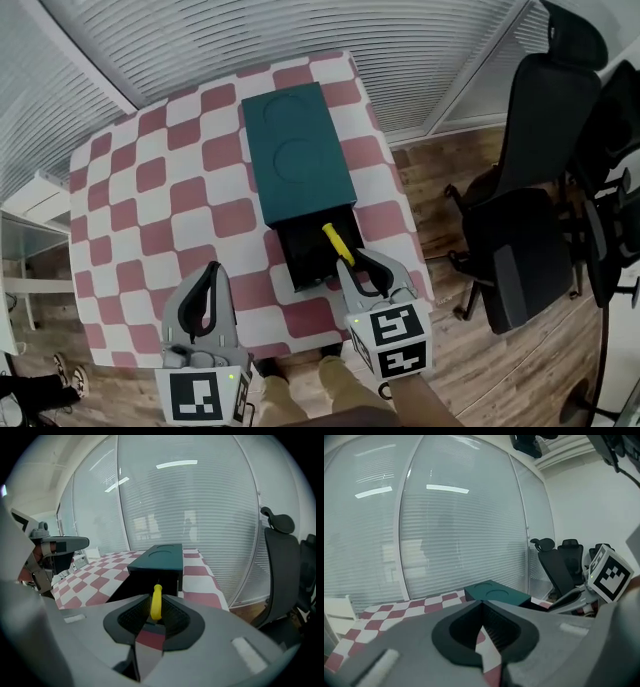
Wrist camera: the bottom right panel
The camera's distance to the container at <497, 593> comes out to 30cm.
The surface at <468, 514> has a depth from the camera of 51cm.
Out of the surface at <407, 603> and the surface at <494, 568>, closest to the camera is the surface at <407, 603>.
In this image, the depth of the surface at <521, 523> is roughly 79cm.
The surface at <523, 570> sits 85cm from the camera.
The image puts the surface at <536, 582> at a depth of 102cm.
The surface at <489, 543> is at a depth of 61cm.
